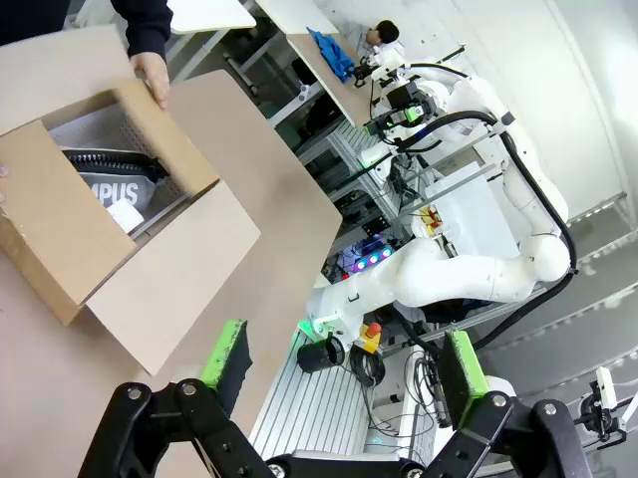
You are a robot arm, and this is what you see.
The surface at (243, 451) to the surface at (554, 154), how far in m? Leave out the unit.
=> 3.881
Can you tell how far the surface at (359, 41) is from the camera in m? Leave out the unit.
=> 2.893
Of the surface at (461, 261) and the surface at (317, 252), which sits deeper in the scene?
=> surface at (317, 252)
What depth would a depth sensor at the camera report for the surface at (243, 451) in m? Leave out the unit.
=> 0.077
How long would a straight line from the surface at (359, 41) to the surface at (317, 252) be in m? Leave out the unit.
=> 2.710
